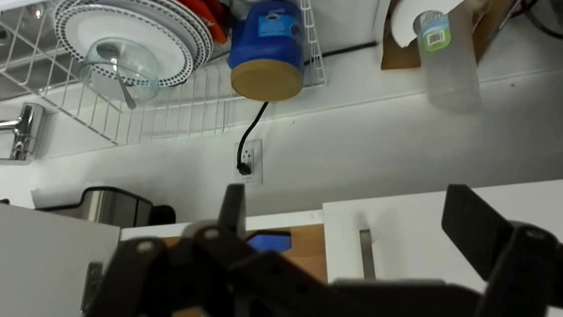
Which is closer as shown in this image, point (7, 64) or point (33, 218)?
point (33, 218)

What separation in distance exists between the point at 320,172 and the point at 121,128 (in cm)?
57.9

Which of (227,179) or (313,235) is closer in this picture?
(313,235)

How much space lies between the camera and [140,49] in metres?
0.738

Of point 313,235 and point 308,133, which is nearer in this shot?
point 313,235

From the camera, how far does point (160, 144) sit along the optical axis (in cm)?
98.5

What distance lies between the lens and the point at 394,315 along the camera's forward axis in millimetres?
85

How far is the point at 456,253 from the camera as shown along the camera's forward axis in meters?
0.410

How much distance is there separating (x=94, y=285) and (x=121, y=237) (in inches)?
3.07

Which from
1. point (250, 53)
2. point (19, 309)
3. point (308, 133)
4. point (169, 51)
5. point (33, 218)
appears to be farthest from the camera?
point (308, 133)

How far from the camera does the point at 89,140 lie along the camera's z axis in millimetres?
1061

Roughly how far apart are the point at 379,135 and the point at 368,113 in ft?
0.196

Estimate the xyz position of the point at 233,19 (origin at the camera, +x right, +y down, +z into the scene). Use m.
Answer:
(-0.098, -0.283, 0.750)

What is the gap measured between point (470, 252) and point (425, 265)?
0.300 metres

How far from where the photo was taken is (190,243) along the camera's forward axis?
0.114 meters

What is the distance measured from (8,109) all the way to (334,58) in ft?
3.200

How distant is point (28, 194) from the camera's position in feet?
3.472

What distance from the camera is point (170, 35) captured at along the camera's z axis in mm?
691

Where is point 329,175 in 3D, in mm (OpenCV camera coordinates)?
(108, 39, 828)

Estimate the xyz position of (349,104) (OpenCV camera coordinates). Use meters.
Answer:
(0.158, -0.128, 0.872)

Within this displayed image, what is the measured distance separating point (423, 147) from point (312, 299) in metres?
0.771

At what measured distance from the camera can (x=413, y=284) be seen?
0.316 ft

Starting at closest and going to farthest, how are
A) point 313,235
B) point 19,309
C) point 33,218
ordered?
point 19,309
point 33,218
point 313,235
